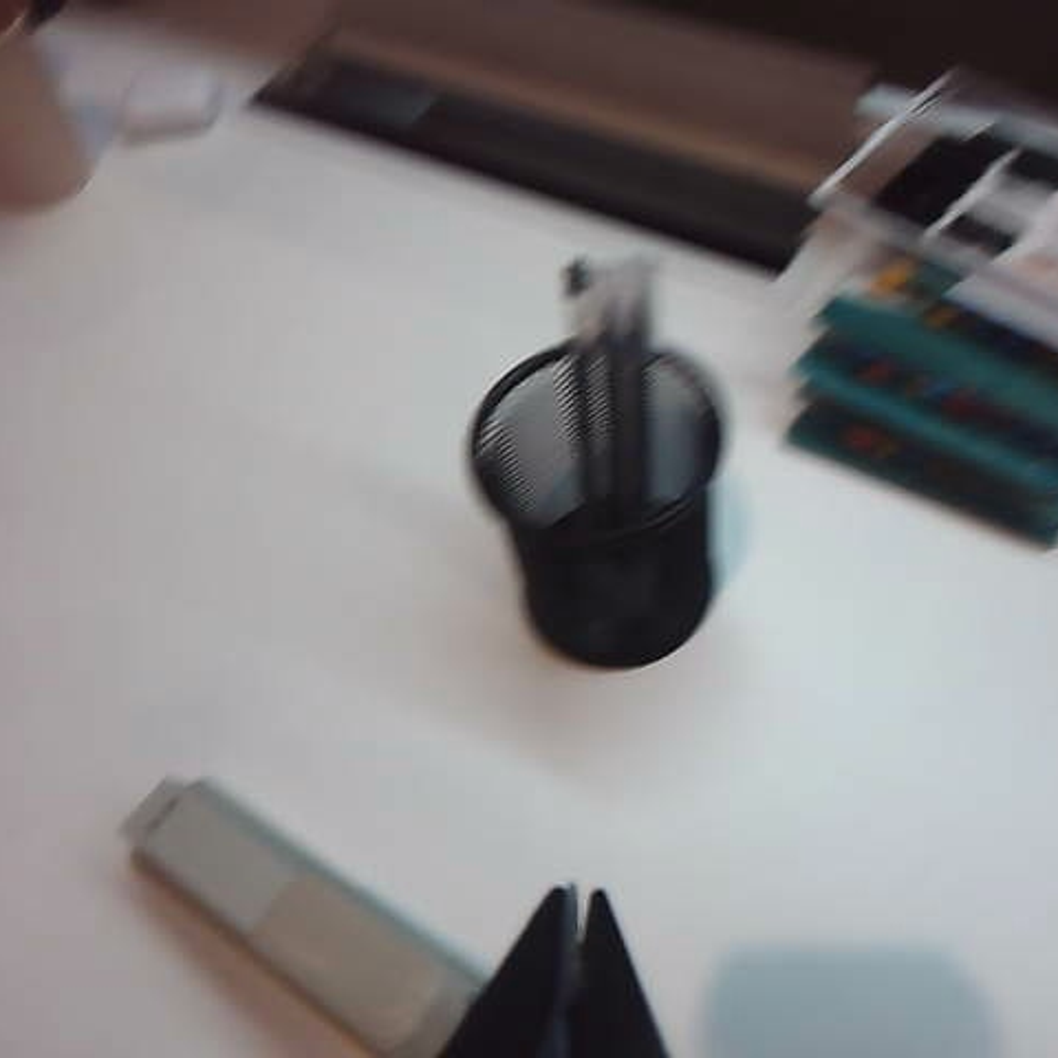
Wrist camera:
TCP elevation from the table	27.2 centimeters.
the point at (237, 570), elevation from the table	0.0 centimeters.
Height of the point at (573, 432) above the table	7.5 centimeters.
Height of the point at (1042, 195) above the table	7.8 centimeters.
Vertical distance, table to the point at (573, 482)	5.3 centimeters.
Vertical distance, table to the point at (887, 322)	4.6 centimeters.
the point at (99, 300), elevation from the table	0.0 centimeters.
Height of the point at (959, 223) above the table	7.6 centimeters.
